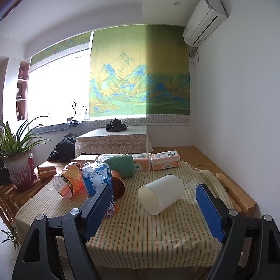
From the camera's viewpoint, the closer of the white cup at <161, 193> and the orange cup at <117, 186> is the white cup.
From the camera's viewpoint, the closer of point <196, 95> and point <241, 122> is point <241, 122>.
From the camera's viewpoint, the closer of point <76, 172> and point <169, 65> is point <76, 172>.
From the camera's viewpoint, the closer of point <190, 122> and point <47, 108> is point <190, 122>.
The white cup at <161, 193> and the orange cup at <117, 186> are 136 mm apart.
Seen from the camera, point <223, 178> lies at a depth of 432 mm.
